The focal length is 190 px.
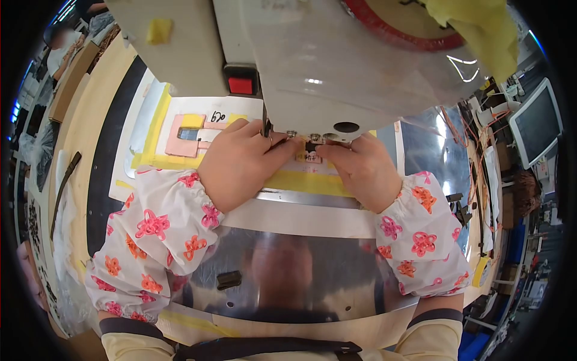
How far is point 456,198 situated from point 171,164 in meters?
0.478

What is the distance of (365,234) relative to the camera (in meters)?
0.217

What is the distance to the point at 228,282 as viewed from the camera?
18.6 cm

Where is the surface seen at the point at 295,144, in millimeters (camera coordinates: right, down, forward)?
(7, -37, 207)

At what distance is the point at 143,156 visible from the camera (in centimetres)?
20.4

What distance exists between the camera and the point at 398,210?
0.163m

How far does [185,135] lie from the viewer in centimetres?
21.4

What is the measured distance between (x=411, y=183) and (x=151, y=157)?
1.085 ft

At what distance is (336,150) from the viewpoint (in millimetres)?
182

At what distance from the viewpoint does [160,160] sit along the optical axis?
0.205 m

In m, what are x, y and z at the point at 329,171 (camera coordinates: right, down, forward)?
(0.051, -0.008, 0.227)

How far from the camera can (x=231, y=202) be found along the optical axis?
0.166 meters

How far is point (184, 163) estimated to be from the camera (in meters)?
0.208

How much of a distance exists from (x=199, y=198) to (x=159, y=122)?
0.529 ft

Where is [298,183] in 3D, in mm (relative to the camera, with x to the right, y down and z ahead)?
(12, 7, 219)

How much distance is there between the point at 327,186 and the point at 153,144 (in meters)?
0.247

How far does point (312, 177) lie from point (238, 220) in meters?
0.103

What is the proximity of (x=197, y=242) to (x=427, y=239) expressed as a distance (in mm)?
241
